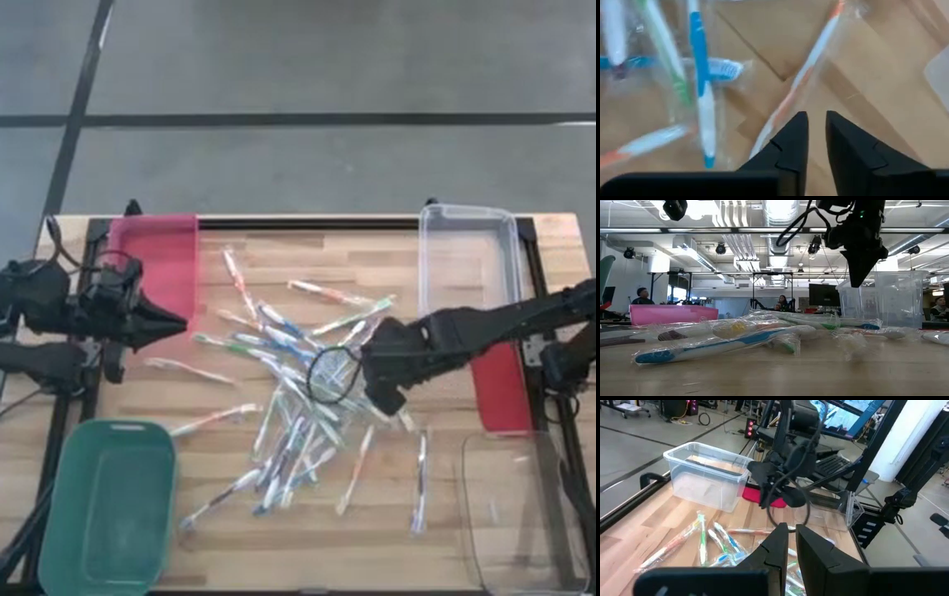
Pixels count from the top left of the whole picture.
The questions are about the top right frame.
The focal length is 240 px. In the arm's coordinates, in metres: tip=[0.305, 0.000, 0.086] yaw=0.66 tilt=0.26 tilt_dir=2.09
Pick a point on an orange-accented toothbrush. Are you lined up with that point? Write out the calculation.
Orange-accented toothbrush: pixel (800, 78)
Where the gripper would land: (807, 93)
Error right in the image ≈ -0.007 m
Error up in the image ≈ 0.014 m
Image right, in the arm's axes = (cos(yaw), sin(yaw)) = (cos(0.66), sin(0.66)) = (0.790, 0.613)
Image up, in the arm's axes = (-sin(yaw), cos(yaw)) = (-0.613, 0.790)
Move = error right × image right + error up × image up = -0.007 × (0.790, 0.613) + 0.014 × (-0.613, 0.790) = (-0.014, 0.007) m
Target = tip + move = (0.305, 0.000) + (-0.014, 0.007) = (0.291, 0.007) m
Length of the move = √((-0.014)² + 0.007²) = 0.016 m
Lined up (within 0.02 m)? 0.016 < 0.02, so yes
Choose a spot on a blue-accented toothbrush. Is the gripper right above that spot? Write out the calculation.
Blue-accented toothbrush: pixel (698, 48)
Where the gripper would land: (807, 93)
Error right in the image ≈ -0.081 m
Error up in the image ≈ 0.038 m
Image right, in the arm's axes = (cos(yaw), sin(yaw)) = (cos(0.66), sin(0.66)) = (0.790, 0.613)
Image up, in the arm's axes = (-sin(yaw), cos(yaw)) = (-0.613, 0.790)
Move = error right × image right + error up × image up = -0.081 × (0.790, 0.613) + 0.038 × (-0.613, 0.790) = (-0.087, -0.020) m
Target = tip + move = (0.305, 0.000) + (-0.087, -0.020) = (0.218, -0.020) m
Length of the move = √((-0.087)² + (-0.020)²) = 0.089 m
Lined up (within 0.02 m)? 0.089 ≥ 0.02, so no
